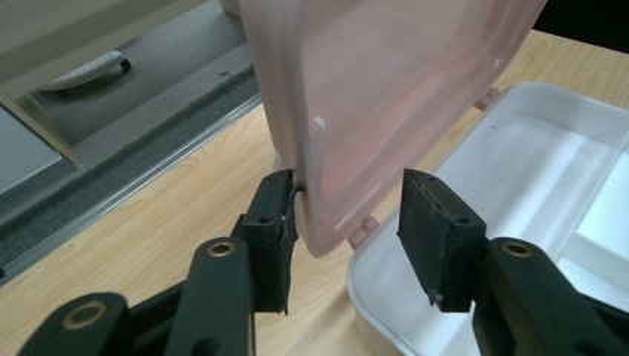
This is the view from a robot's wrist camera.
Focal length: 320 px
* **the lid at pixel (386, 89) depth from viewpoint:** 7.4 inches
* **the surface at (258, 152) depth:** 15.9 inches
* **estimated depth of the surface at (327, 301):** 11.3 inches
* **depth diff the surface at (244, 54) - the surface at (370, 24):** 55.8 inches
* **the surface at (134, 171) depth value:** 47.9 inches
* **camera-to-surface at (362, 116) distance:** 7.2 inches
